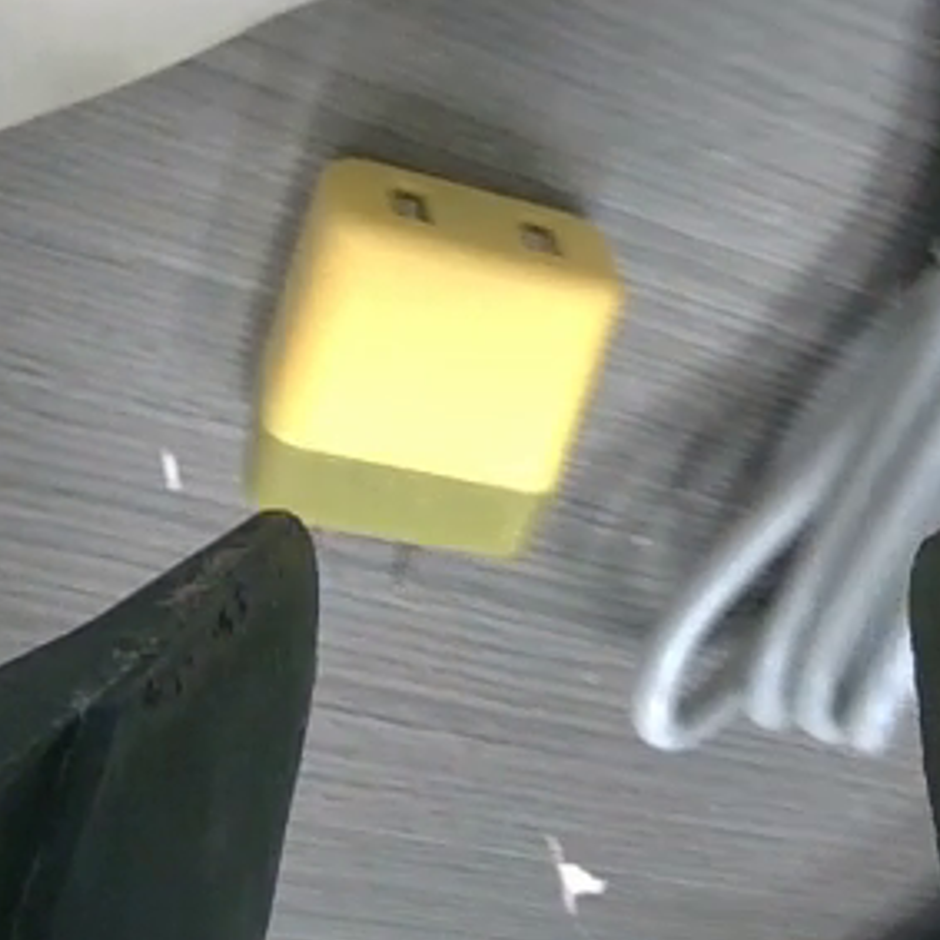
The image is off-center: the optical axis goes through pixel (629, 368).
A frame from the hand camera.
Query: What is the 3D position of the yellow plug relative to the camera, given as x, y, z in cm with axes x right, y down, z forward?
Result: -2.5, -0.1, 18.4
